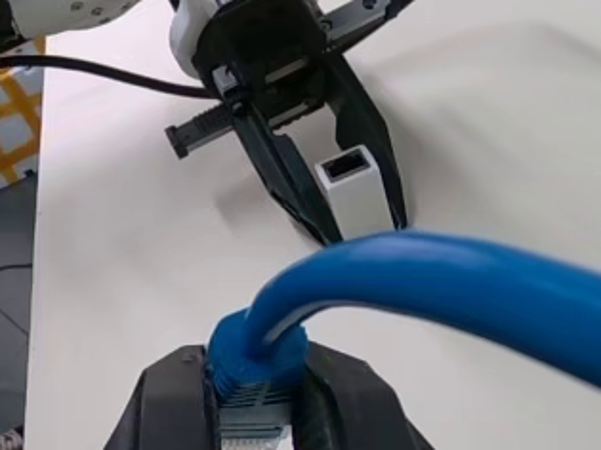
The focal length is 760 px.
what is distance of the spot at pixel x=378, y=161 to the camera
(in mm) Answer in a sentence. The depth of the spot at pixel x=378, y=161 is 283mm.
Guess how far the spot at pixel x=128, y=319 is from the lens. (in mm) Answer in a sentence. Along the camera's viewing axis, the spot at pixel x=128, y=319 is 297mm out.
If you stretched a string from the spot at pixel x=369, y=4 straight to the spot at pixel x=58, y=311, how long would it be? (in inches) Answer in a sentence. As the crow flies, the spot at pixel x=369, y=4 to the spot at pixel x=58, y=311 is 7.2in.
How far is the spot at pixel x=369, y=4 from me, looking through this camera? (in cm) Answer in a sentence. The spot at pixel x=369, y=4 appears at a camera distance of 32.6cm.
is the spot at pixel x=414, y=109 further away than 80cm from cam No.
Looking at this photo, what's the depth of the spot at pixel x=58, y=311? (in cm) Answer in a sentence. Relative to the camera, the spot at pixel x=58, y=311 sits at a depth of 31.5cm.
